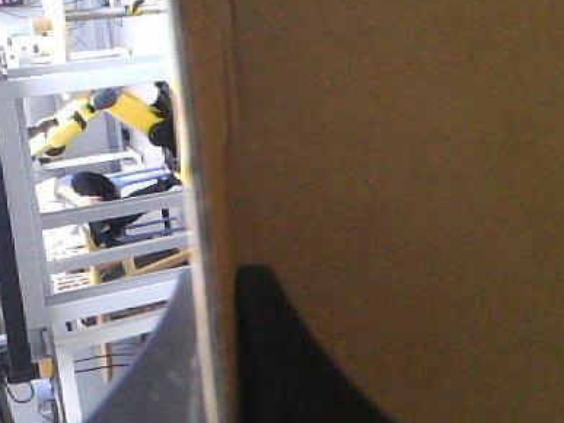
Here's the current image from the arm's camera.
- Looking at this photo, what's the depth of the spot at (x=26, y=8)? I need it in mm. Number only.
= 4212
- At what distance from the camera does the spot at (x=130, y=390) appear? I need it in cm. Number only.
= 8.3
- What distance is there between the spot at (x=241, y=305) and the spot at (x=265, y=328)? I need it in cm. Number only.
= 0.9
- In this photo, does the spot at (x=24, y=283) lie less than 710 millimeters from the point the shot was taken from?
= No
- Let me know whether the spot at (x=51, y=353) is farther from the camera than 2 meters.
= No
